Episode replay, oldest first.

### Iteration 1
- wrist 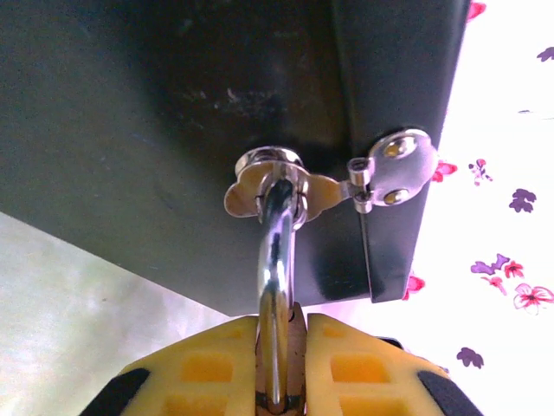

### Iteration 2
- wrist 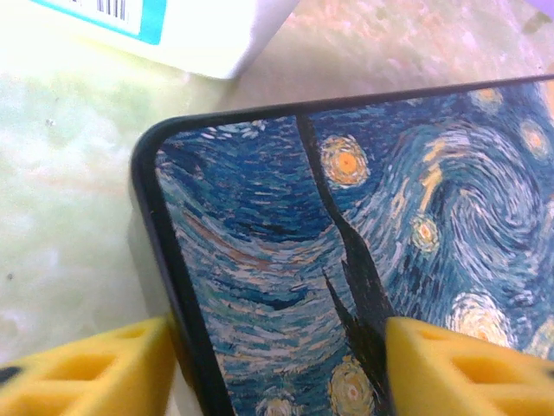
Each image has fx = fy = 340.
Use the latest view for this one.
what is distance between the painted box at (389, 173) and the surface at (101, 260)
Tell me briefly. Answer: About 12.2 centimetres apart.
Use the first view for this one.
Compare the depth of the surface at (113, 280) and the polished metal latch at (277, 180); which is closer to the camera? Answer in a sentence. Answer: It's the polished metal latch at (277, 180).
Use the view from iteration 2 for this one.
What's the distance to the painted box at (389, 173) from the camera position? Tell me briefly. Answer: About 12.5 centimetres.
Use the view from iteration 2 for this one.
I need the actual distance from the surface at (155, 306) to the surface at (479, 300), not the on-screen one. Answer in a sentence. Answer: I'd say 13.3 centimetres.
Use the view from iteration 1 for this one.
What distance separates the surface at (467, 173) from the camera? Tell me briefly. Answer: Looks like 74.2 centimetres.
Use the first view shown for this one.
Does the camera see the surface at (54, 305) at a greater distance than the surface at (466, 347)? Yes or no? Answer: no
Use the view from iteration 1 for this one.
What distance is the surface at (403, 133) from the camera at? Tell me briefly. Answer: Close to 6.3 centimetres.
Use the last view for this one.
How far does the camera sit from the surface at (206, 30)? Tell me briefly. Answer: 14.8 centimetres or so.
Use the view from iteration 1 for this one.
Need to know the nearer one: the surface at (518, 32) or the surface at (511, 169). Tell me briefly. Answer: The surface at (518, 32).
